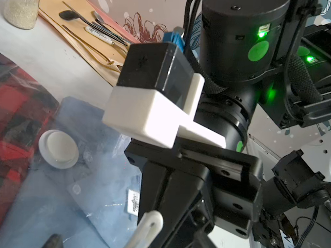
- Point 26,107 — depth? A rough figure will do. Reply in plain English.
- Roughly 293 mm.
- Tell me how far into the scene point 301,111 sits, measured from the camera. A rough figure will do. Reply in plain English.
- 217 mm or so.
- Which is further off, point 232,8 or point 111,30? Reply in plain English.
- It would be point 111,30.
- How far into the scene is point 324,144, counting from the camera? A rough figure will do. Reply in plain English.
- It's roughly 455 mm from the lens.
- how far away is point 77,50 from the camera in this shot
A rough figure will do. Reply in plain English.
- Its depth is about 482 mm.
